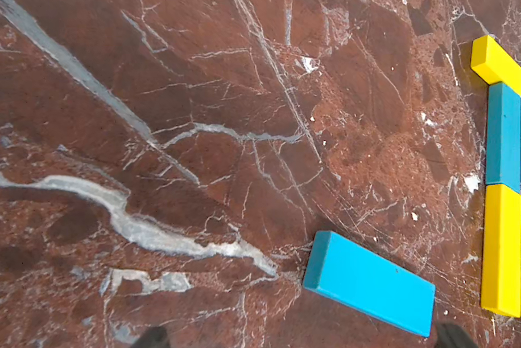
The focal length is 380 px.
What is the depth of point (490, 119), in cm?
34.0
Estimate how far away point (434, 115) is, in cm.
30.2
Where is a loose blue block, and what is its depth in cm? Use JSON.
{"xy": [369, 299], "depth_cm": 20.9}
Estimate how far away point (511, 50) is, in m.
0.399
